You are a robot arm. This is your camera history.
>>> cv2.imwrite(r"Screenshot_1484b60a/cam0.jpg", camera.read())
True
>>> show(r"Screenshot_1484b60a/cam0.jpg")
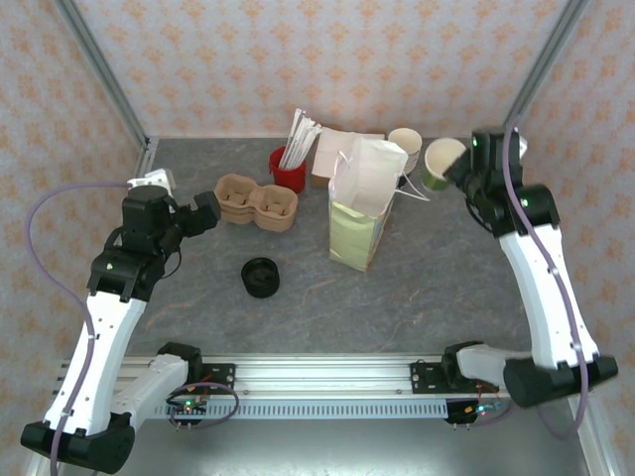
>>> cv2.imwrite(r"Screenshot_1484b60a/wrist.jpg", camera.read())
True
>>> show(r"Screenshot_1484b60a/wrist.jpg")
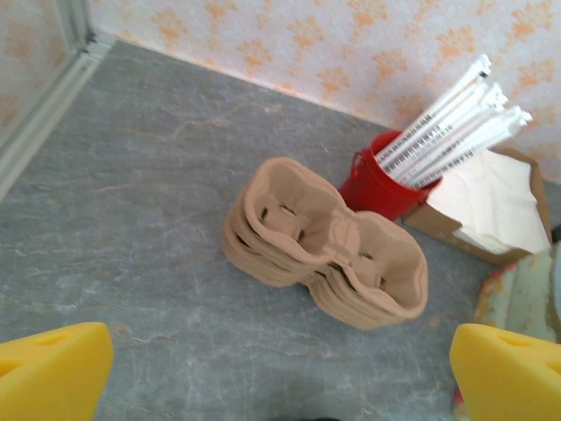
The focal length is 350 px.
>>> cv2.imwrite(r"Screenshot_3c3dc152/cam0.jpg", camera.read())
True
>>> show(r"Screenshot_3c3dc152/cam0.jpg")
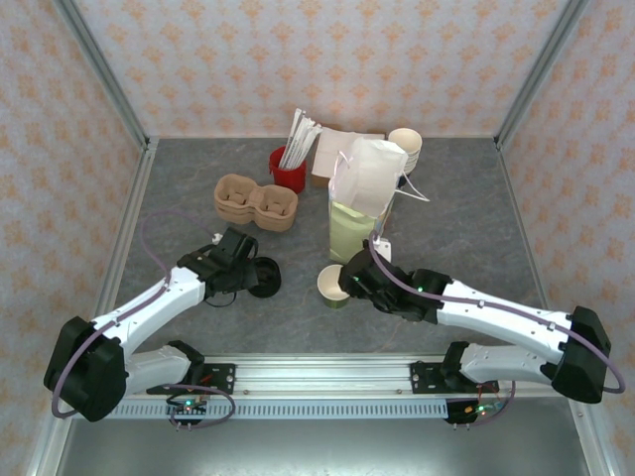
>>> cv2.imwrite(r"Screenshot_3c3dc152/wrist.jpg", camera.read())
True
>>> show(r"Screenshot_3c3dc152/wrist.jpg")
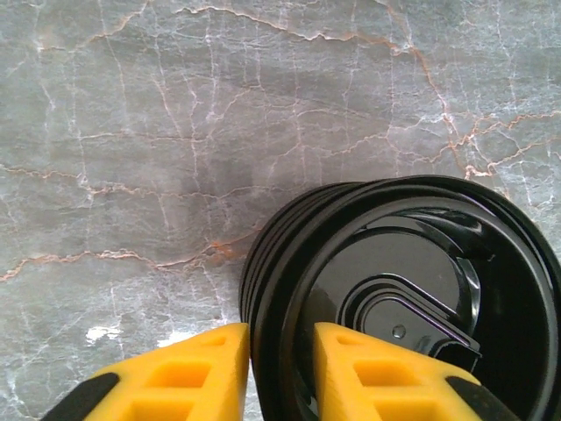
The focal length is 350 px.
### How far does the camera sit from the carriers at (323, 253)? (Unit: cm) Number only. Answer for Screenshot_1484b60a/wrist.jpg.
32.8

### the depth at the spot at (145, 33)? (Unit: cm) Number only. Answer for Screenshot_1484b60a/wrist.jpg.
57.1

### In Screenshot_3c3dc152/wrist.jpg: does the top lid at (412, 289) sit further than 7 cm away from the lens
yes

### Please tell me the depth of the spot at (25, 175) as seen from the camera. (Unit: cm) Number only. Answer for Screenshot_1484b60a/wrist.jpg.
40.4

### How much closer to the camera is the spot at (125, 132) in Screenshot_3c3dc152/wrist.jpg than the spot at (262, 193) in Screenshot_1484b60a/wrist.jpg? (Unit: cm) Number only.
18.6

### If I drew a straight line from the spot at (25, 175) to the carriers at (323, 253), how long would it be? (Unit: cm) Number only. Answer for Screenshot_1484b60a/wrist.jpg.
36.0

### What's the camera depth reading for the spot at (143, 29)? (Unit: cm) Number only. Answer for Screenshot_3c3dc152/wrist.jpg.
13.8

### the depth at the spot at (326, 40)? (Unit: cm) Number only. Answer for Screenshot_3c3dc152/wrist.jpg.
15.0

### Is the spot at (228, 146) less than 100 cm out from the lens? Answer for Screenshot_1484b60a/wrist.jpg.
yes

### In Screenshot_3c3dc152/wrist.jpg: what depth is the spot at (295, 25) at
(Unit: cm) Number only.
14.8

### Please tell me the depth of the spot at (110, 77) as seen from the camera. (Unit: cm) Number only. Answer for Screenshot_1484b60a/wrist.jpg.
51.4

